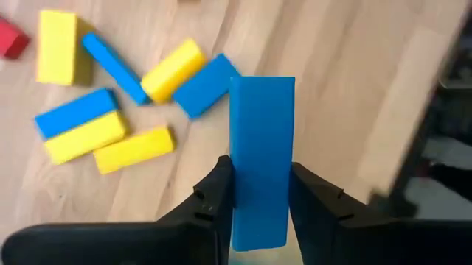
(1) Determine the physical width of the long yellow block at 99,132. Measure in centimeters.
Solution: 2.5 centimetres
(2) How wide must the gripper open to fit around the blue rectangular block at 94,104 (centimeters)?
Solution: 2.2 centimetres
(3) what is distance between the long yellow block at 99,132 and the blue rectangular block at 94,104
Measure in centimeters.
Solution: 2.7 centimetres
